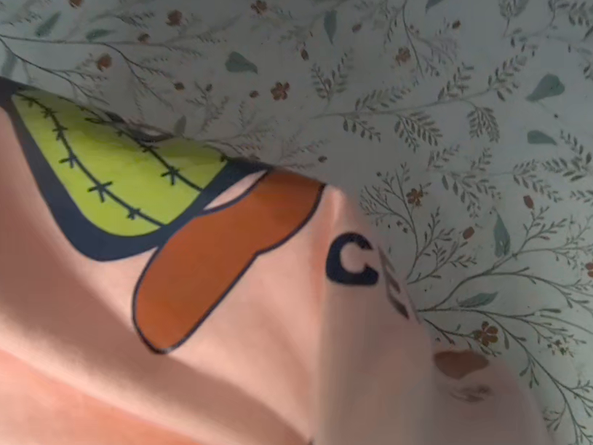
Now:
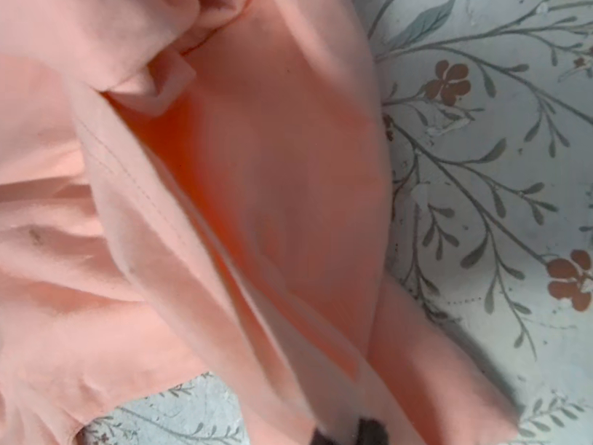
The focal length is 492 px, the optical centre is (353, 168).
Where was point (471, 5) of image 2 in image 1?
[504, 298]
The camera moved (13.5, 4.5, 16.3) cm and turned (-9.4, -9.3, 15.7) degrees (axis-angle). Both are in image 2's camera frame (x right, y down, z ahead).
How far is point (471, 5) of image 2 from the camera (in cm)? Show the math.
Same point in image 1: (504, 298)
Lens distortion: small, but non-square pixels can throw off triangulation
Estimated depth ≈ 17.5 cm
